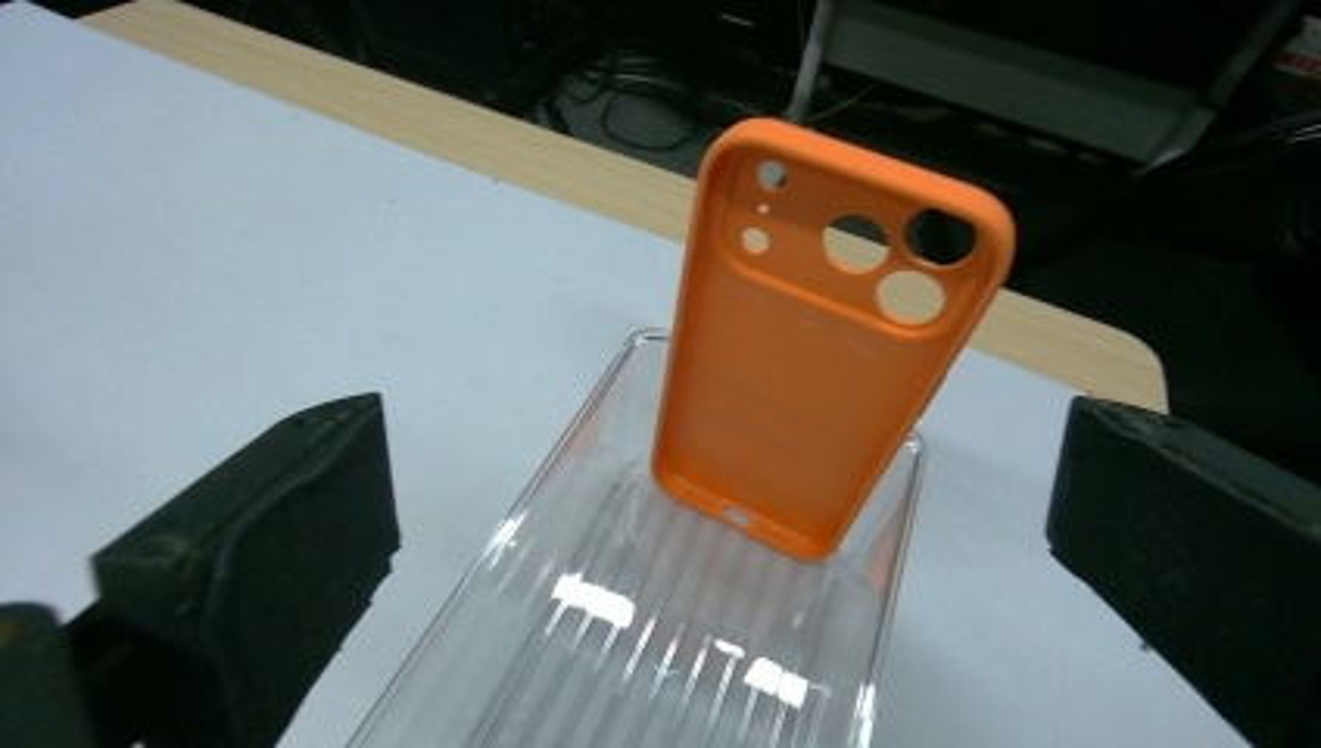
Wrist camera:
How wide is the orange case where the fingers would close on it? Answer: My estimate is 7.5 centimeters.
